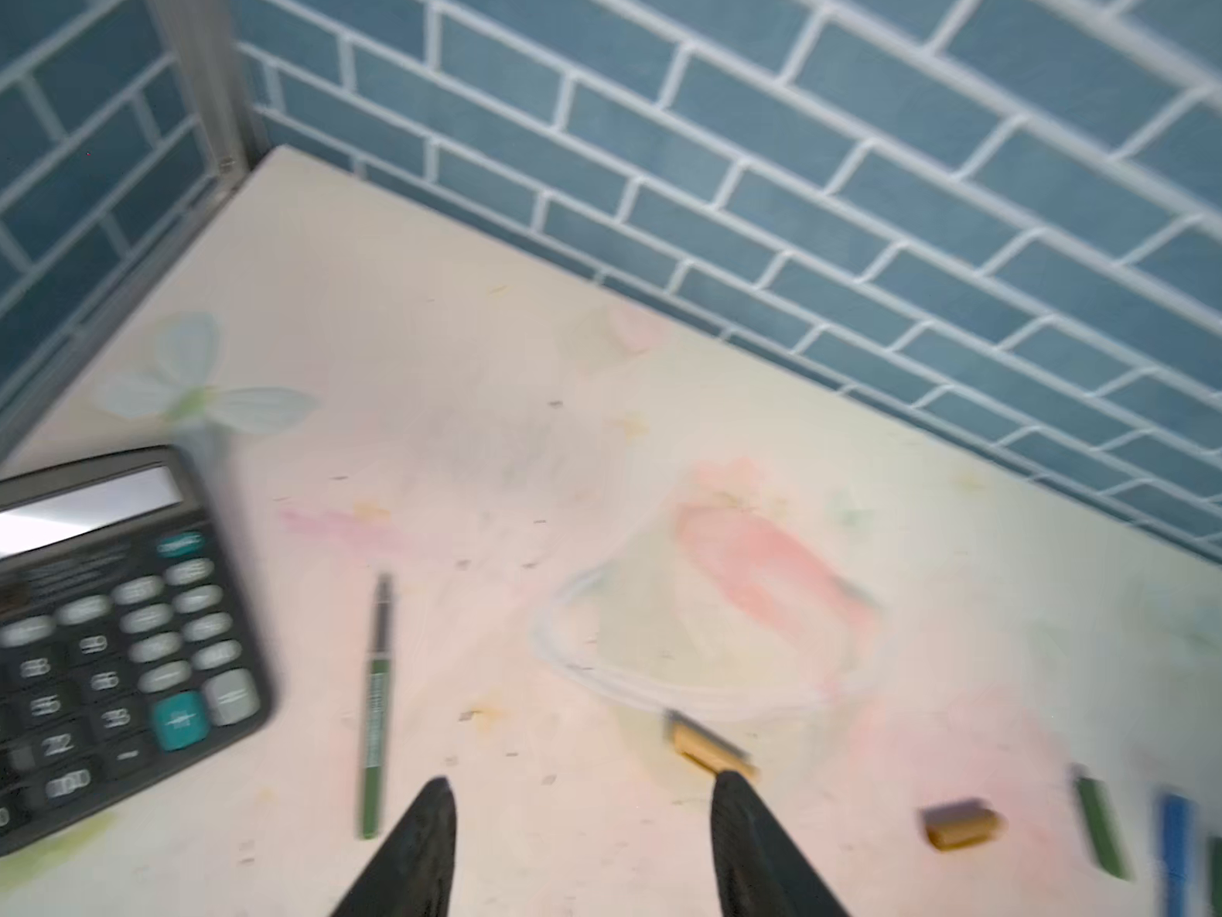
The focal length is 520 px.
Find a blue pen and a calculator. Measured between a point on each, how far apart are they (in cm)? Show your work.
Blue pen: at (1175, 812), depth ≈ 39.3 cm
Calculator: at (67, 583), depth ≈ 24.8 cm
Gap across the image ≈ 72.1 cm
Depth gap = 39.3 − 24.8 = 14.5 cm
Straight-line distance = √(gap across the image² + depth gap²) = √(72.1² + 14.5²) = 73.5 cm
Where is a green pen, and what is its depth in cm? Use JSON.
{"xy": [377, 725], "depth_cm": 28.0}
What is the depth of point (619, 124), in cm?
35.0
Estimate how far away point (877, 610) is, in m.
0.40
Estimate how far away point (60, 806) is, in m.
0.23
